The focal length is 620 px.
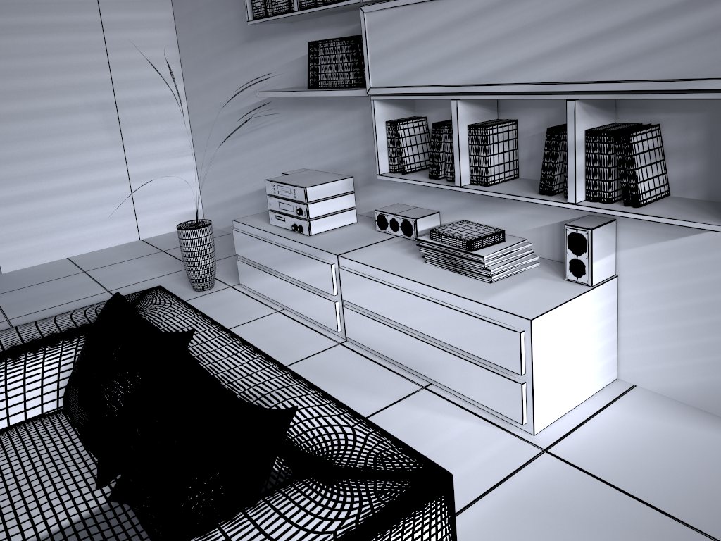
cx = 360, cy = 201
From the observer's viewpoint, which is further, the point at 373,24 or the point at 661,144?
the point at 373,24

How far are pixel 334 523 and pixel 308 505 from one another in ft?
0.23

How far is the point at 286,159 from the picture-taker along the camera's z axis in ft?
14.1

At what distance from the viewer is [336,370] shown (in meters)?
2.82

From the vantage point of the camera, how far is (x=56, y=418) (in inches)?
82.0

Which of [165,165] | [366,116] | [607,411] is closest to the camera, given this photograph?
[607,411]

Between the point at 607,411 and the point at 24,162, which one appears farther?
the point at 24,162

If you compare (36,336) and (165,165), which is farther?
(165,165)

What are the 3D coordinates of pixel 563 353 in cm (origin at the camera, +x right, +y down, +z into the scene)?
(75, 56, 228)

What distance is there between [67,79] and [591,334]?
169 inches

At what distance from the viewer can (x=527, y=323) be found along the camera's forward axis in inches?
84.5

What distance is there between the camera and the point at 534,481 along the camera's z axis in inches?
78.9

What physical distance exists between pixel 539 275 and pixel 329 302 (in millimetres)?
1084

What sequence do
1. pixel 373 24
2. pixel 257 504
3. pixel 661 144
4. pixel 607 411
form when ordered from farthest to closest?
pixel 373 24, pixel 607 411, pixel 661 144, pixel 257 504

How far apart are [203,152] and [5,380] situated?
3550 mm

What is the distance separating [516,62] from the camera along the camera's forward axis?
7.42ft

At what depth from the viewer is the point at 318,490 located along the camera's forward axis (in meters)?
1.23

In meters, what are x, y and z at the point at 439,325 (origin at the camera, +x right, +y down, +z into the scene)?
(0.31, 0.49, 2.48)

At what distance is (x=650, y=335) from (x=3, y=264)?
4.51 m

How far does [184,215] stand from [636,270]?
13.6 ft

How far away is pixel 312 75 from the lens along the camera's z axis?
135 inches

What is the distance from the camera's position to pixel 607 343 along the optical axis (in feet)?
8.08

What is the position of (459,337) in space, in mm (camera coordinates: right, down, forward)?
(383, 528, 2403)
